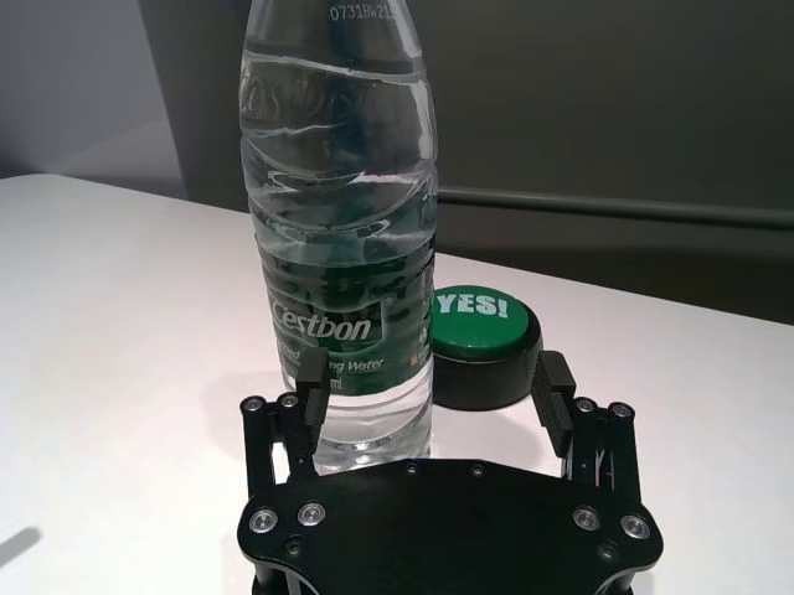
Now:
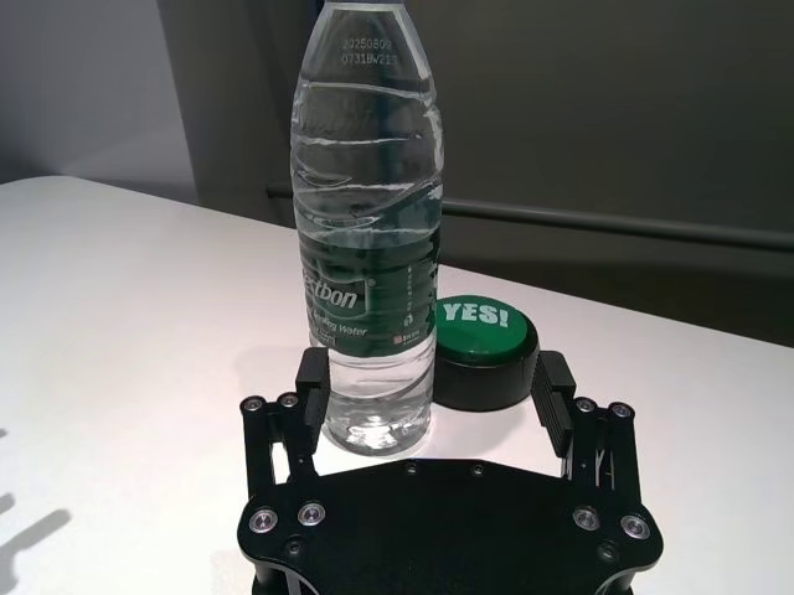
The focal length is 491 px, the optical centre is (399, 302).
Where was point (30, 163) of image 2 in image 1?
[18, 161]
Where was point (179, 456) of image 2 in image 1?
[167, 464]
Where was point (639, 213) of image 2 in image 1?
[639, 194]
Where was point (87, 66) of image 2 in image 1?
[65, 59]
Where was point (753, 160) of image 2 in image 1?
[755, 136]
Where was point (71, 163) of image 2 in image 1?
[55, 160]
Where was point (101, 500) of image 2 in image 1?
[85, 513]
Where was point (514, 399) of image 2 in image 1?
[513, 398]
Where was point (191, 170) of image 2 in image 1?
[178, 164]
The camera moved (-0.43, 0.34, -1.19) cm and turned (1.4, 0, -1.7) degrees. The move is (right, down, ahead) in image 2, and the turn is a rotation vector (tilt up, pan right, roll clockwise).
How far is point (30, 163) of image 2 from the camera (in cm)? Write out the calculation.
In image 1: (18, 161)
Lens distortion: small
Without the rotation = (18, 161) rotated by (-1.4, 0, 1.7) degrees = (25, 163)
Parallax in x = 25 - 30 = -5 px, too small to triangulate
Depth ~ 66.5 cm
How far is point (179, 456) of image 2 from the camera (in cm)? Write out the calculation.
In image 1: (167, 464)
Lens distortion: small
Without the rotation = (167, 464) rotated by (-1.4, 0, 1.7) degrees = (160, 470)
Parallax in x = 160 - 179 = -19 px
Pixels from centre = 160 - 399 = -239 px
Depth = (focal length * move right - pixels from centre * move ahead) / parallax = (491 * (-0.43) - (-239) * (-1.19)) / (-19) = (-211.13 - 284.41) / (-19) = -495.54 / (-19) = 26.1 cm
